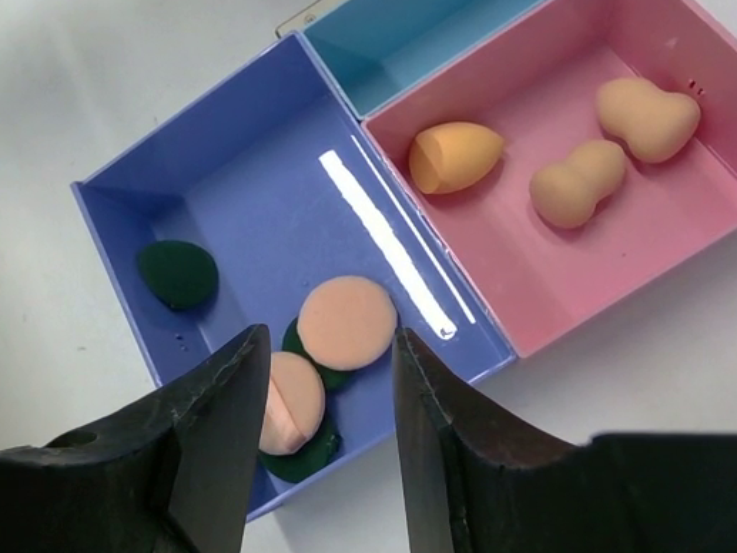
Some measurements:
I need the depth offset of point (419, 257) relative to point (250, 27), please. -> about -72 mm
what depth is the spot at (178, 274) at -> about 357 mm
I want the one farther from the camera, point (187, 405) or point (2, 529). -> point (187, 405)
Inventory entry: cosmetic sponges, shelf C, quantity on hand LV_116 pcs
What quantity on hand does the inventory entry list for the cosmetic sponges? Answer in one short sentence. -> The quantity on hand is LV_116 pcs.
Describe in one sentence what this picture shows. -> A black two-fingered gripper hovers over blue, pink and teal trays on a pale surface, with soft-looking dark green, peach and tan pieces in the blue and pink ones.
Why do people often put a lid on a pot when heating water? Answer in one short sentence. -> A lid traps heat so the water boils sooner.
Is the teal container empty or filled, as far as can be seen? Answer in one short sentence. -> The visible part of the teal container is empty.
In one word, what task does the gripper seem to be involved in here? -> Sorting
